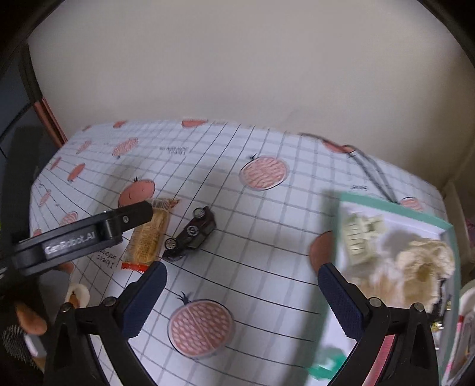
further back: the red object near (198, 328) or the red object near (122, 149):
red object near (122, 149)
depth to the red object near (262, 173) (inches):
10
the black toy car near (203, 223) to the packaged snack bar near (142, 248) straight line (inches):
3
